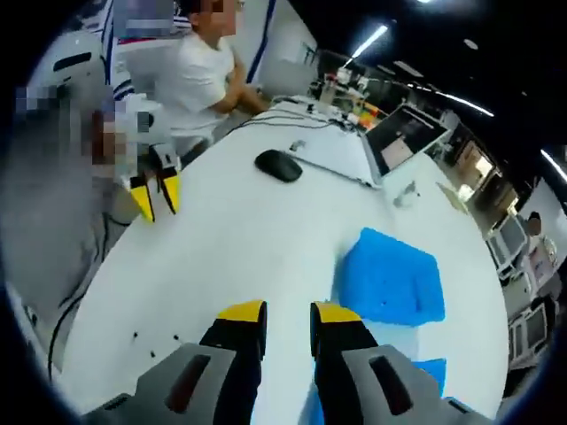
From the camera, how far is the black mouse at column 275, row 163? (Unit: inches) Number only.

13.9

Work out how long the black mouse at column 275, row 163 is. (Unit: inches) Number only.

3.8

